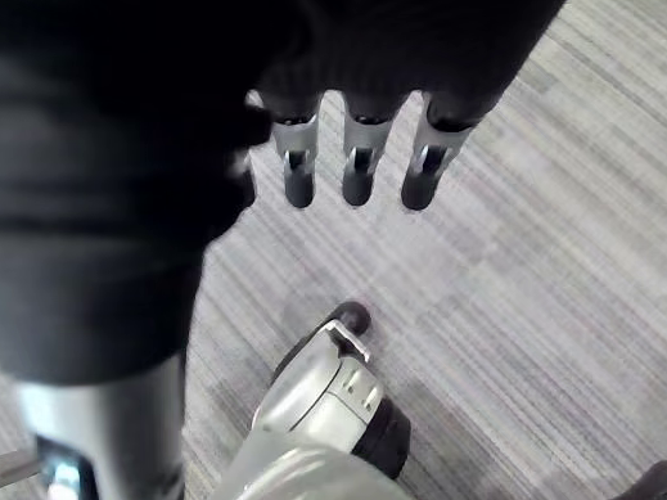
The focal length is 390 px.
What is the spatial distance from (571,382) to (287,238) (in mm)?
450

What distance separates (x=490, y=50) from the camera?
0.258ft

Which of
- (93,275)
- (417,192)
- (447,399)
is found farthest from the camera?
(447,399)

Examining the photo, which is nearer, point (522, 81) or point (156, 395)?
point (156, 395)

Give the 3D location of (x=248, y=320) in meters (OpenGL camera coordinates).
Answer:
(-0.134, -0.112, -0.595)

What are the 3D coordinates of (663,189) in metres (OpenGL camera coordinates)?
(0.458, 0.082, -0.593)

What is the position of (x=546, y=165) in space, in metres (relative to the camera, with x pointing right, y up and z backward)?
(0.309, 0.122, -0.614)

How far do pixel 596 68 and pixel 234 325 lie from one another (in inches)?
26.35

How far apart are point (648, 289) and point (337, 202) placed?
0.445 m

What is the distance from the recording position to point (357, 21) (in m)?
0.066

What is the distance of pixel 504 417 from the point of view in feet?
1.792

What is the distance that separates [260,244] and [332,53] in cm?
56.1

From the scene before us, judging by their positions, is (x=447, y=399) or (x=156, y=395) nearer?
(x=156, y=395)

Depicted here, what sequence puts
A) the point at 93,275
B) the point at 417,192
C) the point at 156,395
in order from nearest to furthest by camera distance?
the point at 93,275, the point at 156,395, the point at 417,192

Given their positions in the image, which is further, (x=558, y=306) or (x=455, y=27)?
(x=558, y=306)

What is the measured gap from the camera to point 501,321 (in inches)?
22.60

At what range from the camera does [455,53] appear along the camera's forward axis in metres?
0.078

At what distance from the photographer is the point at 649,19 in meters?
0.644

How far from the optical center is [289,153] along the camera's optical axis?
15.8cm

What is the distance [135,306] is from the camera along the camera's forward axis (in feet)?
0.216

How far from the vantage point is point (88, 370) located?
0.250 ft

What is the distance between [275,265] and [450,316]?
27.4cm

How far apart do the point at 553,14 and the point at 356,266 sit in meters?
0.530
